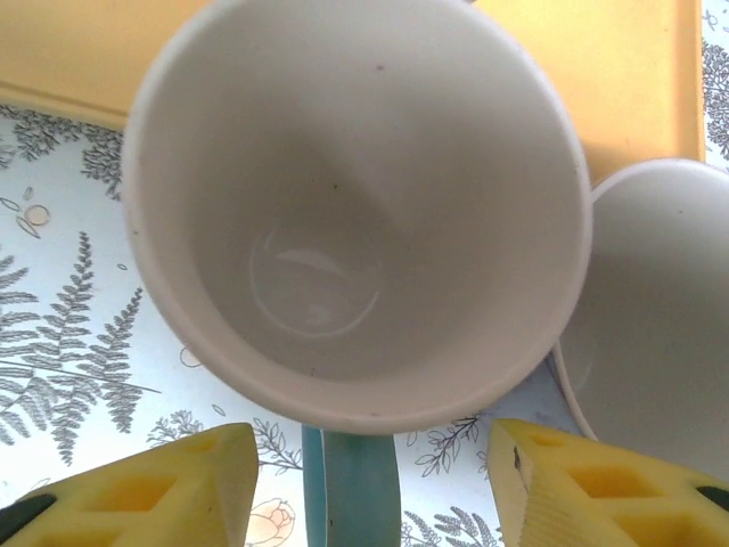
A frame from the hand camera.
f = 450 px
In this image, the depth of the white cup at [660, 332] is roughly 15.4 cm.
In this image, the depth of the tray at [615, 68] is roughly 22.5 cm.
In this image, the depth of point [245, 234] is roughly 14.1 cm.
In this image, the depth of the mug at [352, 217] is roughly 15.4 cm.
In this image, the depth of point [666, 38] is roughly 23.6 cm.
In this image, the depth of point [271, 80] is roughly 9.2 cm.
